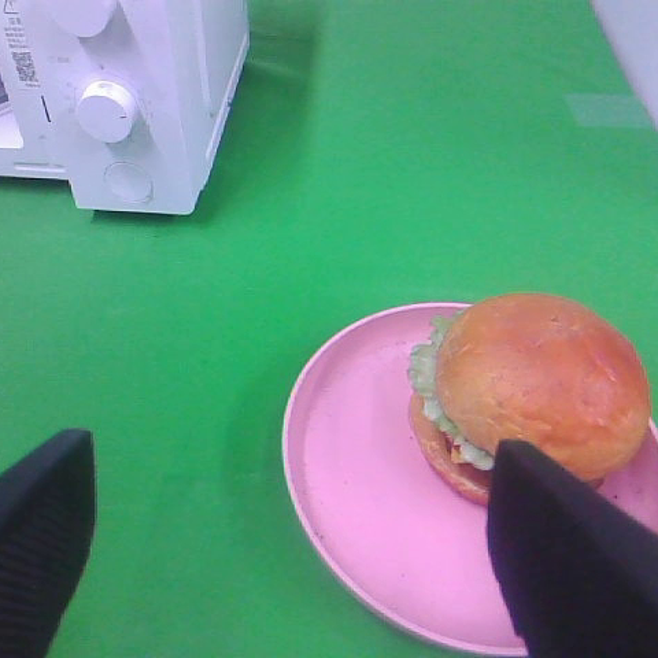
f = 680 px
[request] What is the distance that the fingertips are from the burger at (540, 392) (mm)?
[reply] approximately 227 mm
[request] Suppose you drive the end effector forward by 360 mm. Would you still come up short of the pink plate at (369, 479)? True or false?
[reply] false
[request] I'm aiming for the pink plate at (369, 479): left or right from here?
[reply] right
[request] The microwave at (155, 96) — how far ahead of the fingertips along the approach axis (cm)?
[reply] approximately 37.2 cm
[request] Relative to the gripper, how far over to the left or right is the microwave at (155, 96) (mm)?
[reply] left by 87 mm
